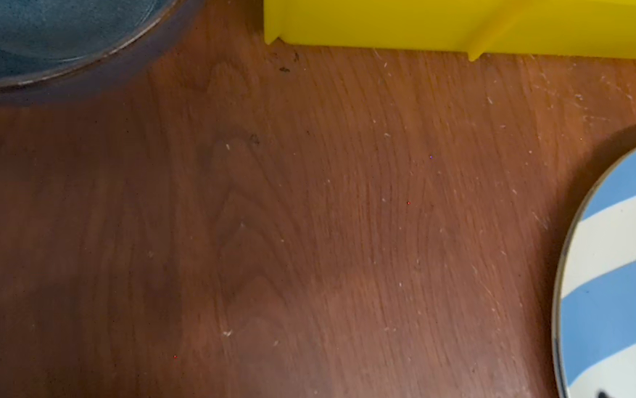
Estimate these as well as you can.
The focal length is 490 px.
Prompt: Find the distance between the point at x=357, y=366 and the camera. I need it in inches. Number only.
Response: 8.8

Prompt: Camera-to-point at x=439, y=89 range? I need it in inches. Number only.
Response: 9.5

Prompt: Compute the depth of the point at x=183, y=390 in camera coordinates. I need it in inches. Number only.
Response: 8.5

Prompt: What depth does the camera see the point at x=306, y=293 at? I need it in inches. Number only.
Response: 8.8

